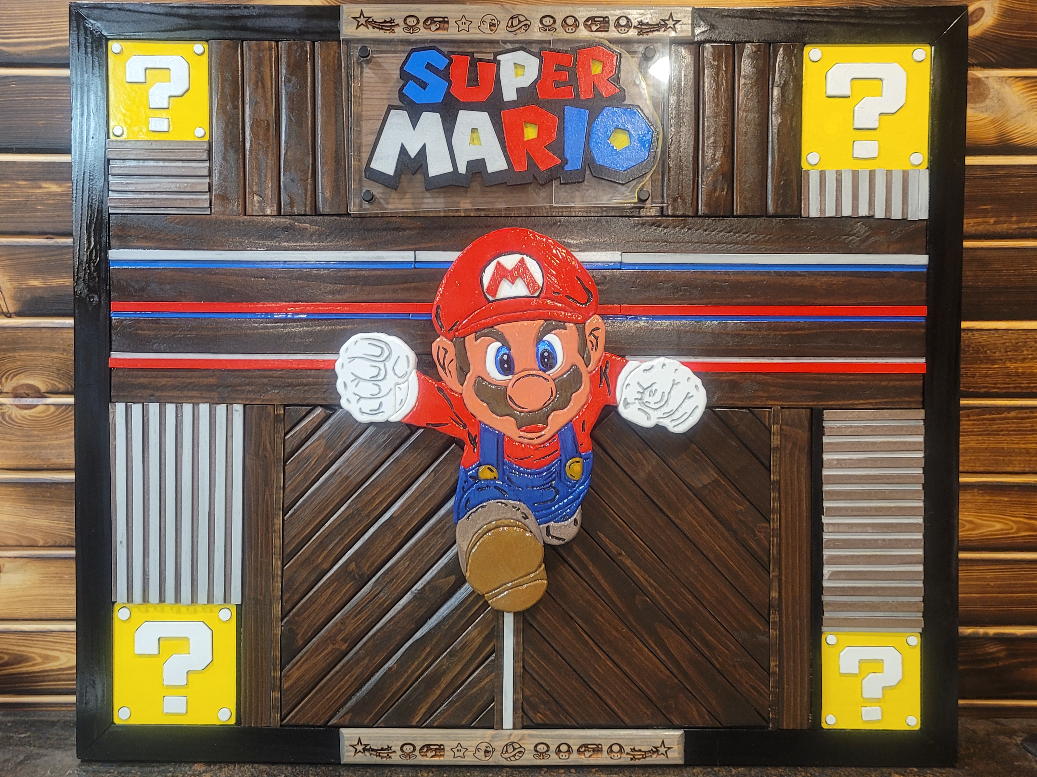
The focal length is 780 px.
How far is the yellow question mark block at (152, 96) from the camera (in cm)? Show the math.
Edges: (108, 90), (208, 90)
True span ≈ 10.4 cm
Apparent span = 208 − 108 = 100 px
Depth = focal length × true span / apparent span = 780 × 10.4 / 100 = 81.1 cm
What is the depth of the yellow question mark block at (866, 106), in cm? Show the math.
Edges: (802, 106), (930, 106)
True span ≈ 13.2 cm
Apparent span = 930 − 802 = 128 px
Depth = focal length × true span / apparent span = 780 × 13.2 / 128 = 80.4 cm
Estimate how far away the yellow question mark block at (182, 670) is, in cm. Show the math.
Edges: (113, 665), (235, 665)
True span ≈ 12.9 cm
Apparent span = 235 − 113 = 122 px
Depth = focal length × true span / apparent span = 780 × 12.9 / 122 = 82.5 cm
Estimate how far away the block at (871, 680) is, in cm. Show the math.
Edges: (822, 680), (920, 680)
True span ≈ 10.3 cm
Apparent span = 920 − 822 = 98 px
Depth = focal length × true span / apparent span = 780 × 10.3 / 98 = 82.0 cm
